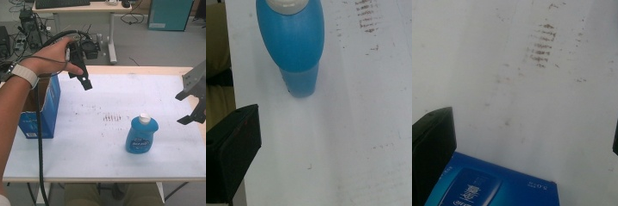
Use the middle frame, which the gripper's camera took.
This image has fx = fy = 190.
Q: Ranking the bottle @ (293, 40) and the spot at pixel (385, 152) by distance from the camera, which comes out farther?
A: The spot at pixel (385, 152).
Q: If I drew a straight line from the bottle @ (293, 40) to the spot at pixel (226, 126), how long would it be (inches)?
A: Around 3.5 in.
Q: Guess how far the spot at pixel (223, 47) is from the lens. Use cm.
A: Around 48.8 cm.
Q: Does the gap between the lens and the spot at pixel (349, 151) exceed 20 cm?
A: Yep.
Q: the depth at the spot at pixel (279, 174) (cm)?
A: Around 28.7 cm.
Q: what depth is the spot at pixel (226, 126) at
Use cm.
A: Around 7.6 cm.
